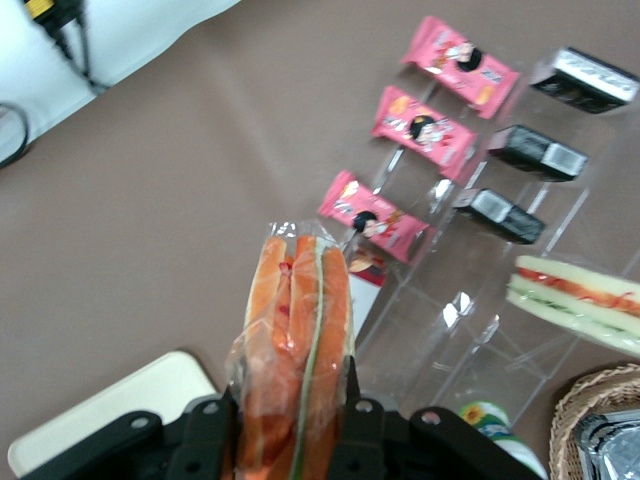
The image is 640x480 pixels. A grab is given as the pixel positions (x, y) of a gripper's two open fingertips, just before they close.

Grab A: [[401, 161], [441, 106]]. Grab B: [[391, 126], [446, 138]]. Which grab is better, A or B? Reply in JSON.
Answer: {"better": "A", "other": "too_narrow"}

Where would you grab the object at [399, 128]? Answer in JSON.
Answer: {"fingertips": [[405, 159], [436, 107]]}

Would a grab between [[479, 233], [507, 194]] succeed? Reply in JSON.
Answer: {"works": true}

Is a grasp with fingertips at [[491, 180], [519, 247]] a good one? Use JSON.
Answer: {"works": true}

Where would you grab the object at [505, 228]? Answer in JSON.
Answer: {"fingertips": [[481, 237], [511, 193]]}

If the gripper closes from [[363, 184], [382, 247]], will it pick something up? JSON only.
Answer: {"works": false, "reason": "too_narrow"}

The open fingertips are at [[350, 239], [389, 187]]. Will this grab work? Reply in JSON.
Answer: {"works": true}

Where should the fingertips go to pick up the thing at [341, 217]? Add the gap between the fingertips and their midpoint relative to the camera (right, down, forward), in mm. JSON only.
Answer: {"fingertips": [[358, 239], [387, 191]], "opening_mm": 70, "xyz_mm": [61, -31, 484]}

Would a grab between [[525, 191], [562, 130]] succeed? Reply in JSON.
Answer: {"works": true}

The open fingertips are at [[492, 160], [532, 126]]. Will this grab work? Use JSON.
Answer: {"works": true}

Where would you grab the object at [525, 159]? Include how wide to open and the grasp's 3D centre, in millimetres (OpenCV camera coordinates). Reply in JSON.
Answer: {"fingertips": [[518, 179], [544, 130]], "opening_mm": 53, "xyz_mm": [206, -85, 381]}

